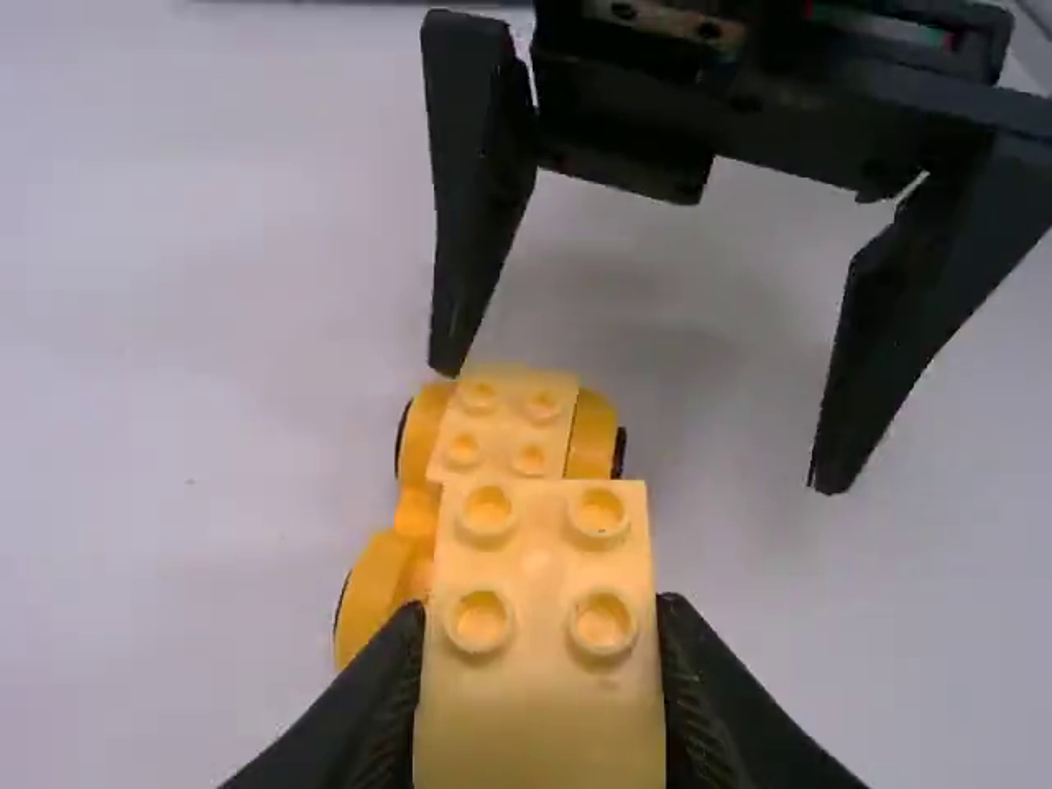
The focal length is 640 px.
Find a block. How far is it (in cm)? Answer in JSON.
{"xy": [543, 669], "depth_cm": 8.2}
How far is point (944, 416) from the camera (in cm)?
21.3
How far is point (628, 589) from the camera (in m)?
0.089
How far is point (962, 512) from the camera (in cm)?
19.2
